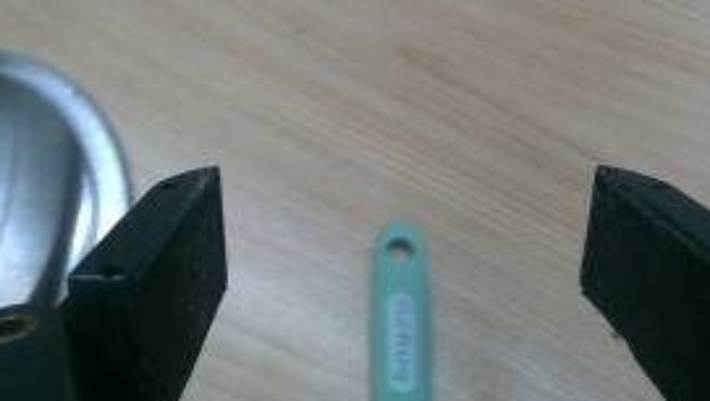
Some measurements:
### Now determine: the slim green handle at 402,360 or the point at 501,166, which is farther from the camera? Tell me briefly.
The point at 501,166, I'd say.

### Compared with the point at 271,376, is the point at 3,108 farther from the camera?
yes

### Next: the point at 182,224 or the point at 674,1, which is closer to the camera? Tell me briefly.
The point at 182,224 is the nearer one.

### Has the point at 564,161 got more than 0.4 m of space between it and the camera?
no

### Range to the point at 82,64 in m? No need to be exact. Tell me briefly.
About 0.19 m.

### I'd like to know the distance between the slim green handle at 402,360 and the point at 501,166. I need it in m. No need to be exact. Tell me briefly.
About 0.07 m apart.

